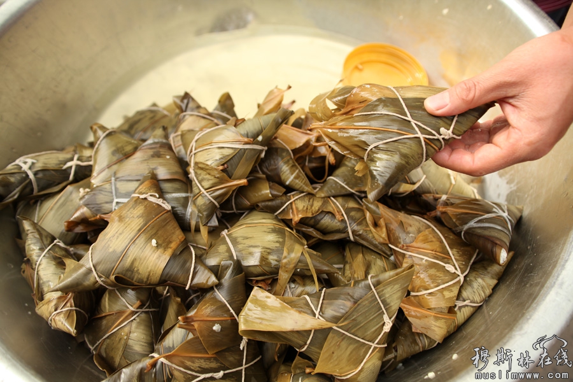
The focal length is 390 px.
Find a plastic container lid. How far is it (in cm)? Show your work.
Position in the image: (382, 66)
Edge pixels: (344, 63), (425, 70)
Size in the image = √((425 − 344)² + (70 − 63)²) = 81 px
Physical size ≈ 8.0 cm
Depth = focal length × physical size ÷ size in the image = 390 × 8.0 ÷ 81 = 38.5 cm
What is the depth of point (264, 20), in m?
0.41
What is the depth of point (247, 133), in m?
0.25
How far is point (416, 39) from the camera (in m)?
0.38
